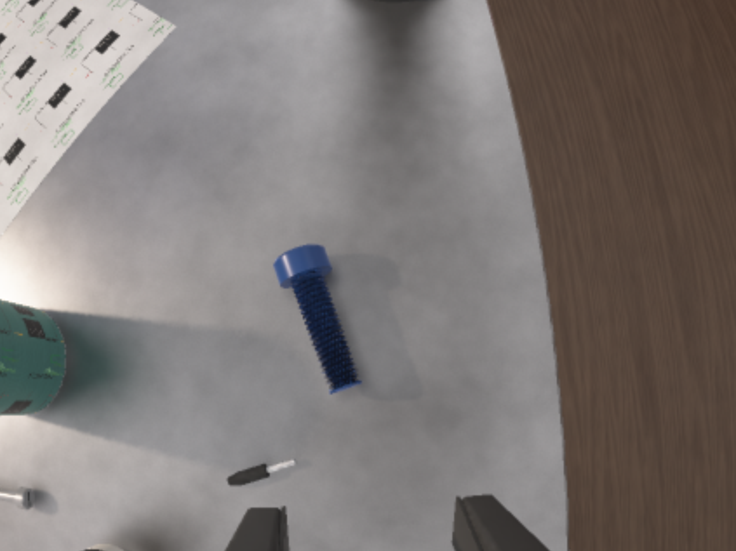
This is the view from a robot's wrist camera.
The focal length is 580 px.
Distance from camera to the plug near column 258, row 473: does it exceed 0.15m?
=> yes
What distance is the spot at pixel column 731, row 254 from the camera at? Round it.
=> 1.25m
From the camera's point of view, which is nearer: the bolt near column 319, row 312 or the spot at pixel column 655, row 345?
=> the bolt near column 319, row 312
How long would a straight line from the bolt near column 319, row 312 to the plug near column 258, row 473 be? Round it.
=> 0.10m
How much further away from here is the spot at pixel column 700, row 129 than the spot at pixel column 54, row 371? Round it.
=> 1.00m
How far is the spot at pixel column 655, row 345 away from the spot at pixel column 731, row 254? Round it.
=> 0.33m
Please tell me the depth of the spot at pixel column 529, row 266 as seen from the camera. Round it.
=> 0.33m
